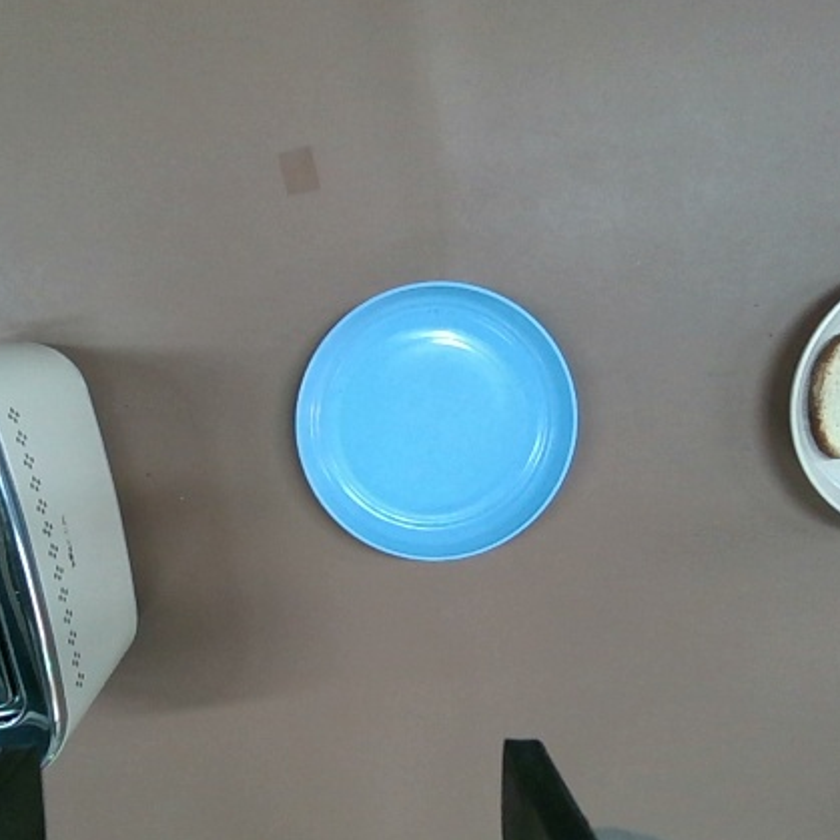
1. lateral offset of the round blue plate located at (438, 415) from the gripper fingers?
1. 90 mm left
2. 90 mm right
2. 90 mm right
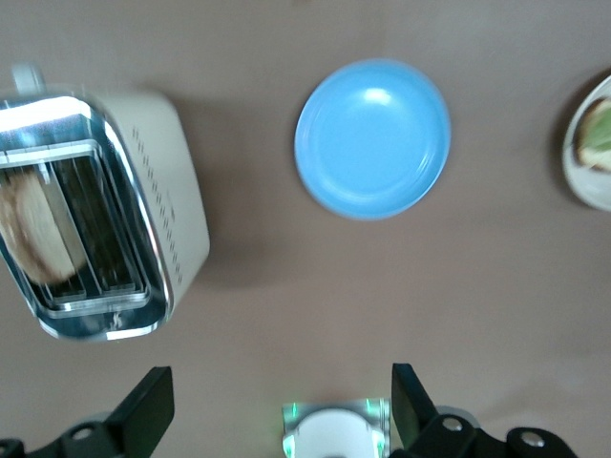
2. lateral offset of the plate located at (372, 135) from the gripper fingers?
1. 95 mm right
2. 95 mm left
1. 95 mm right
